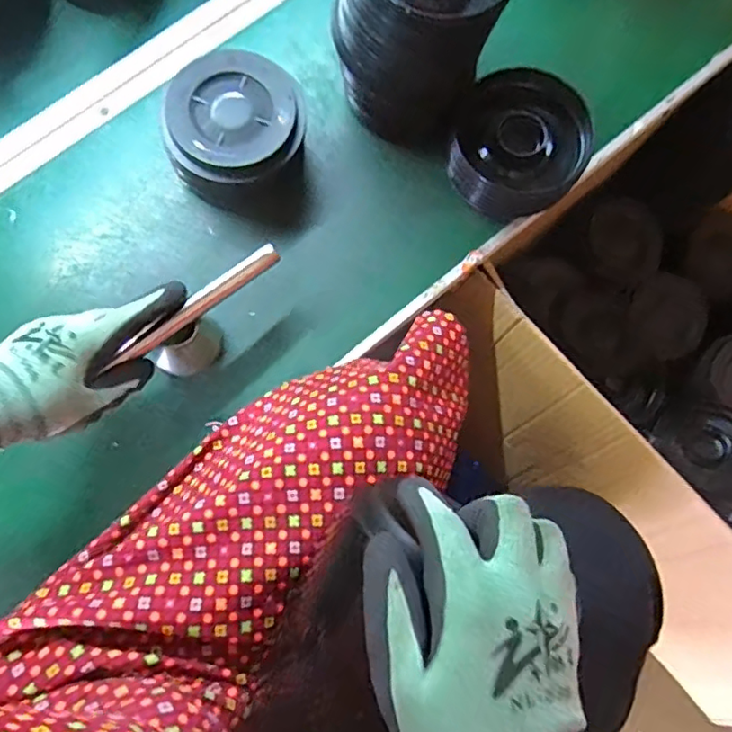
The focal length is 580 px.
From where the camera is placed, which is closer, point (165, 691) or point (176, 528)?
point (165, 691)

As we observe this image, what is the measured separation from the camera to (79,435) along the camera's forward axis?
19.96 inches

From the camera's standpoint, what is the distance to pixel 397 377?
0.417m

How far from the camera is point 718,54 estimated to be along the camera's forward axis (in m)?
0.589

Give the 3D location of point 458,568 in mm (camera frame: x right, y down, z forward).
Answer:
(41, 90, 256)

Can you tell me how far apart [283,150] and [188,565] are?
33.9 cm

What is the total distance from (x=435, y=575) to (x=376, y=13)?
42.2cm

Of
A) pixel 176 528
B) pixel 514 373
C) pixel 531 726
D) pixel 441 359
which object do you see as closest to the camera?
pixel 531 726

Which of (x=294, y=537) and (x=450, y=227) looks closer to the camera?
(x=294, y=537)

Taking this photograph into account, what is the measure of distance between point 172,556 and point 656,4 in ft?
2.299

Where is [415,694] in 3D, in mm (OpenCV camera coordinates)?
(20, 134, 235)

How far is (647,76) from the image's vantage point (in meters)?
0.590

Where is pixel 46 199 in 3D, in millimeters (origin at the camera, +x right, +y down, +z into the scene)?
(-301, -157, 544)

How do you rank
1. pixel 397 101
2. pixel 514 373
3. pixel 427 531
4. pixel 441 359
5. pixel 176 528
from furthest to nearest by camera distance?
1. pixel 514 373
2. pixel 397 101
3. pixel 441 359
4. pixel 176 528
5. pixel 427 531

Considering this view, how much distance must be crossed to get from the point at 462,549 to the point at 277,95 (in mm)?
414

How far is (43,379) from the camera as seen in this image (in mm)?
384

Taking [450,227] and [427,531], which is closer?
[427,531]

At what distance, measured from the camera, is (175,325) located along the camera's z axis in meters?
0.459

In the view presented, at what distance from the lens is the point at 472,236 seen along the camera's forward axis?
0.563m

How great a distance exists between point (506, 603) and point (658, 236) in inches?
28.08

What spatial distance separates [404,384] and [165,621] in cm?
21.6

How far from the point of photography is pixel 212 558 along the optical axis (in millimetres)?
372

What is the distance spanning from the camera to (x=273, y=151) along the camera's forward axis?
488 millimetres
